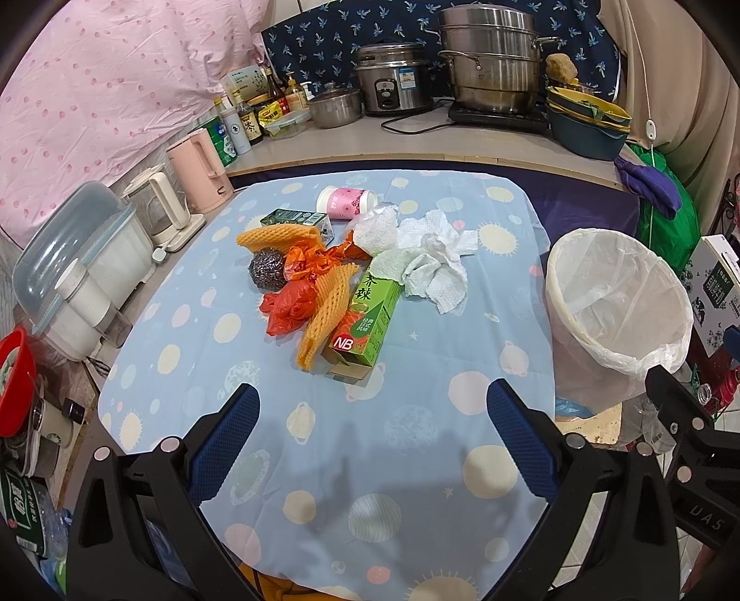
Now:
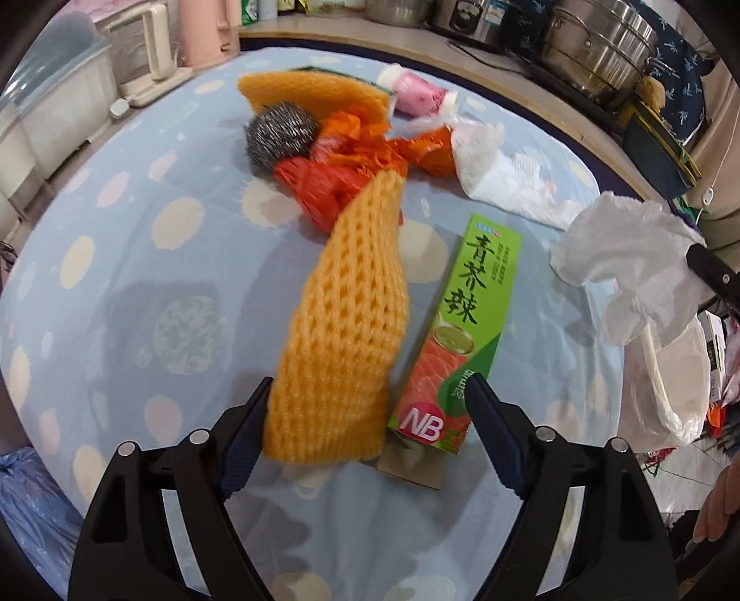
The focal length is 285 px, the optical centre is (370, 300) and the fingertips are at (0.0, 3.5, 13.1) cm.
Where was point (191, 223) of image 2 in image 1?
[235, 326]
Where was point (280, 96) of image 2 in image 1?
[261, 244]
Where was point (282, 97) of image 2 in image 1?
[263, 244]
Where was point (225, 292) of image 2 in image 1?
[258, 356]
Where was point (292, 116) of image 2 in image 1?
[268, 257]
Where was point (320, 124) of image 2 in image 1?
[284, 257]
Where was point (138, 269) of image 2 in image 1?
[210, 355]
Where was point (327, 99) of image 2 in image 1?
[284, 240]
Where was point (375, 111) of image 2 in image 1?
[310, 239]
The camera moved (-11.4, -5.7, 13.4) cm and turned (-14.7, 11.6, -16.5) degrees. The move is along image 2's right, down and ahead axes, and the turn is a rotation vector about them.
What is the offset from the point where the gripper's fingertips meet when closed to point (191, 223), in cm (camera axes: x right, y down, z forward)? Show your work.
In image 1: (235, 326)
Lens distortion: too large to triangulate
Estimated depth ≈ 17.5 cm
Right of the camera ≈ -13.3 cm
Down from the camera ≈ -5.7 cm
From the fingertips = (right, down, depth) - fingertips = (-13.3, -5.7, 17.5) - (0.0, 3.5, 13.1) = (-13.3, -9.2, 4.4) cm
Between the fingers? no
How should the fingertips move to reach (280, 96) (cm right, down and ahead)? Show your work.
In image 1: (261, 244)
Lens distortion: too large to triangulate
Estimated depth ≈ 17.9 cm
Right of the camera ≈ -7.3 cm
Down from the camera ≈ -16.5 cm
From the fingertips = (right, down, depth) - fingertips = (-7.3, -16.5, 17.9) - (0.0, 3.5, 13.1) = (-7.3, -20.0, 4.8) cm
Between the fingers? no
